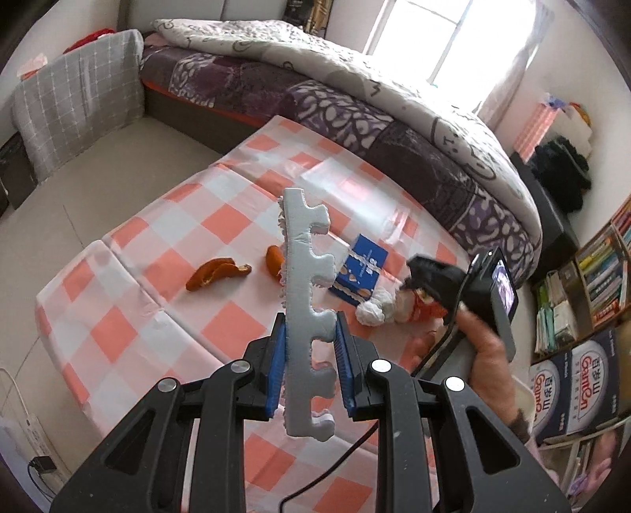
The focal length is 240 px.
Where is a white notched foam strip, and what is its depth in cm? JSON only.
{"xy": [306, 316], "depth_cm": 11.6}
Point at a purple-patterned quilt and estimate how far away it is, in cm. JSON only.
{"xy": [412, 135], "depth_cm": 51.6}
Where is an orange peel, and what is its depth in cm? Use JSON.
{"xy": [215, 272], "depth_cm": 28.4}
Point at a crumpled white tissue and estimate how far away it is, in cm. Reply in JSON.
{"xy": [371, 310], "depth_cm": 29.4}
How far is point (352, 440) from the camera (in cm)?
23.1
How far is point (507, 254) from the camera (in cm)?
46.4
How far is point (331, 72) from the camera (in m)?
0.545
